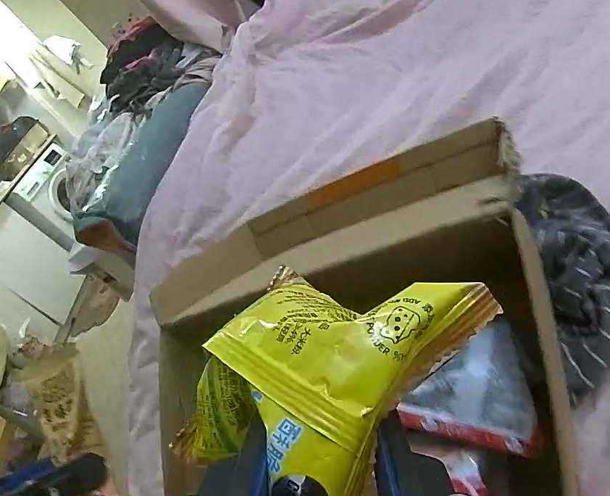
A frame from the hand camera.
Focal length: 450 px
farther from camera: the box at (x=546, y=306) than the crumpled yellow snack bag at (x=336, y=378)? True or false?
true
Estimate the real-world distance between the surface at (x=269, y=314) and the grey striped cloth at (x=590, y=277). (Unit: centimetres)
24.3 cm
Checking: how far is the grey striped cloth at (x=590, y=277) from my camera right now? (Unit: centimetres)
25.9 cm
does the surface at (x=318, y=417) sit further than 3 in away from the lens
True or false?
true
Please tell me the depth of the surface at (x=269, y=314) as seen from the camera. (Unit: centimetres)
12.6 cm
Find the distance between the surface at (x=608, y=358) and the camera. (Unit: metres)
0.240 m
